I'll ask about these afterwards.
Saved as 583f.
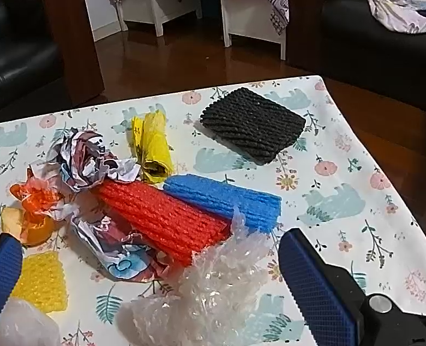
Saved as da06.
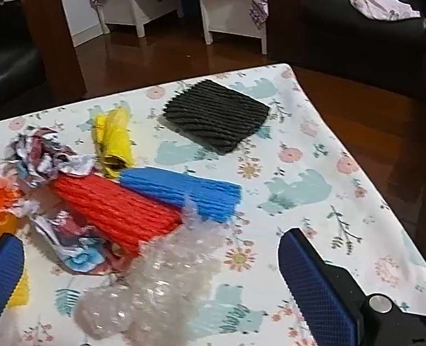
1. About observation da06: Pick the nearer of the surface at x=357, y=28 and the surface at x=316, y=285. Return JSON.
{"estimate": "surface at x=316, y=285"}
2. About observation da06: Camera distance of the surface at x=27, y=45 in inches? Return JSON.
{"estimate_in": 44.7}
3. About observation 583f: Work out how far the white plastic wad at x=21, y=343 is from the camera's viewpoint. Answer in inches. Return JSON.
{"estimate_in": 5.8}
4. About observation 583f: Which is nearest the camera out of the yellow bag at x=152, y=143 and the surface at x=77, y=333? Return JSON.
{"estimate": "surface at x=77, y=333"}
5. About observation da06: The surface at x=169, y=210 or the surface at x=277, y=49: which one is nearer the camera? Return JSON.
{"estimate": "surface at x=169, y=210"}
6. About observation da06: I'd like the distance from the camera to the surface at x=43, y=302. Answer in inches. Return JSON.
{"estimate_in": 8.2}
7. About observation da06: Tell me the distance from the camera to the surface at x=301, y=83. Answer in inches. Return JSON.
{"estimate_in": 53.7}
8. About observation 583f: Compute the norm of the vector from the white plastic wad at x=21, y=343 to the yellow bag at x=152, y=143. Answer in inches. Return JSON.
{"estimate_in": 8.4}
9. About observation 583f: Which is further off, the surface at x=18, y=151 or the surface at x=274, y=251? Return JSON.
{"estimate": "surface at x=18, y=151"}
